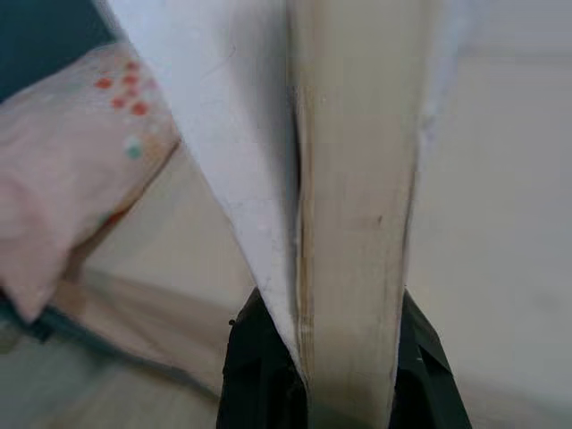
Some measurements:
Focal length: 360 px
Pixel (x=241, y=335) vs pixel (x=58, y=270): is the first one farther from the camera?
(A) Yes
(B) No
B
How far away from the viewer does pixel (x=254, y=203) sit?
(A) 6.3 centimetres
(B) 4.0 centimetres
A
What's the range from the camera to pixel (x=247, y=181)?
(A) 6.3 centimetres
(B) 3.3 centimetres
A
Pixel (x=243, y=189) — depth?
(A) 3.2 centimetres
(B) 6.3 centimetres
B
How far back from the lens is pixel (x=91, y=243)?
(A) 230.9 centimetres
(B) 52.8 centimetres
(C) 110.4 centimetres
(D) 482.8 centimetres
B
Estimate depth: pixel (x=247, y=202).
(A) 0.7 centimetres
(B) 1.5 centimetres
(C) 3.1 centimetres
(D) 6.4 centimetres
D
